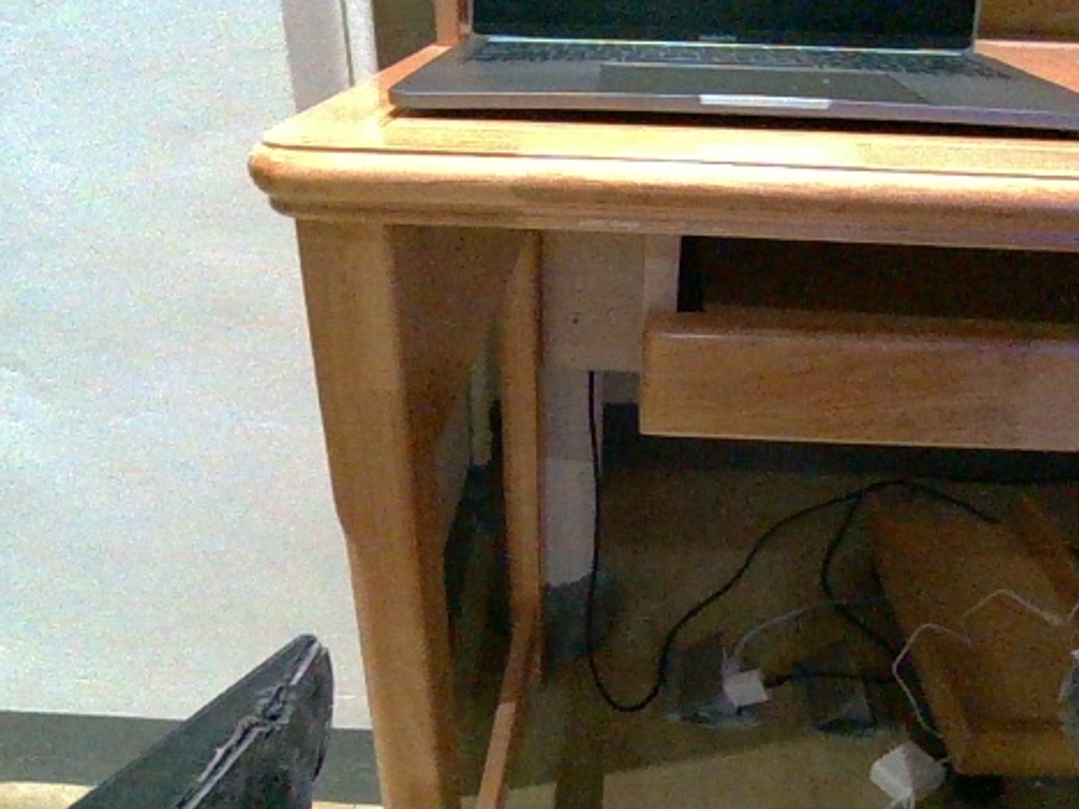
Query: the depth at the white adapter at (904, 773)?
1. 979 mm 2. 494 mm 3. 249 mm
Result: 1
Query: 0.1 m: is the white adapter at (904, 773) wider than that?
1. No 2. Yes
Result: 1
